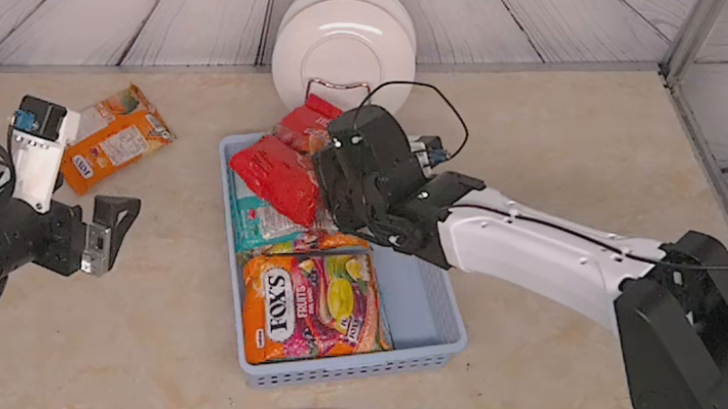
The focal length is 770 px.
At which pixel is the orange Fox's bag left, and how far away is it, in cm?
(297, 305), 89.5 cm
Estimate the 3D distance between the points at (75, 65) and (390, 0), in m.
0.53
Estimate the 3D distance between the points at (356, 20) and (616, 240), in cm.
55.1
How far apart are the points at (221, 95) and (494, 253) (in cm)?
65.5
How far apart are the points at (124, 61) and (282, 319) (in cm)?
56.6
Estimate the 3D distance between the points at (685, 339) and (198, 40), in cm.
87.5
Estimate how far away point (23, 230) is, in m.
0.63
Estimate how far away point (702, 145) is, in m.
1.20
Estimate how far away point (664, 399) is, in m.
0.50
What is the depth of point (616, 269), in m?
0.54
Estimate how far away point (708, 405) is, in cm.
49.5
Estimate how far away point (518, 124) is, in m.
1.18
